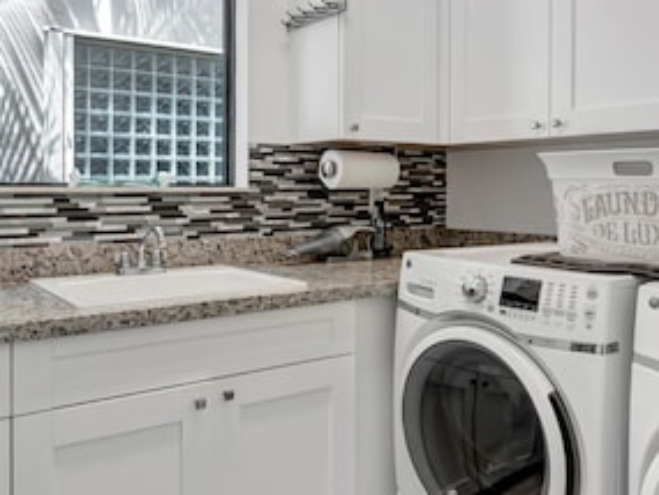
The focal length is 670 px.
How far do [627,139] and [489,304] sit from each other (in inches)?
36.3

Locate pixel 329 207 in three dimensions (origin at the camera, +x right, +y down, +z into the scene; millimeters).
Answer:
(3, -159, 2525)

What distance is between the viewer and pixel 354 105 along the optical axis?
220cm

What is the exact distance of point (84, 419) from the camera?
1.46 m

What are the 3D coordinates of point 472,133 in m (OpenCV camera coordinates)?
(0.50, -0.41, 2.31)

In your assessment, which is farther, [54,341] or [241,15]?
[241,15]

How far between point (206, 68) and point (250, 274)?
0.82 meters

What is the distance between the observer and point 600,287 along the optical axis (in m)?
1.38

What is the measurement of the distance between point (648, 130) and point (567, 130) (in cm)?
25

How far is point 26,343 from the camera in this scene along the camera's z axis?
1.38 meters

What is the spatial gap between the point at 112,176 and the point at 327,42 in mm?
846

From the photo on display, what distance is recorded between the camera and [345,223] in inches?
101

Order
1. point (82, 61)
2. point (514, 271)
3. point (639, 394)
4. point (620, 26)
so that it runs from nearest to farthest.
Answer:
point (639, 394), point (514, 271), point (620, 26), point (82, 61)

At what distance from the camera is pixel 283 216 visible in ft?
7.94

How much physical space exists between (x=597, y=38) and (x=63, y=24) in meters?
1.66

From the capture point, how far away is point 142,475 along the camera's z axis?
5.06 ft

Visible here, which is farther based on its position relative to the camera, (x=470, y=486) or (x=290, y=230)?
(x=290, y=230)

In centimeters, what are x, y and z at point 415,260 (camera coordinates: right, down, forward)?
(23, 3, 181)

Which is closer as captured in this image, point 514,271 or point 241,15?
point 514,271

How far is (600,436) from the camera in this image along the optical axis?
54.3 inches

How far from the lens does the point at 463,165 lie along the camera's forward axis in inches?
109

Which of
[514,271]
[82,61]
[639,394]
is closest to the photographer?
[639,394]

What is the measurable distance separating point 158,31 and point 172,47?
0.23 ft
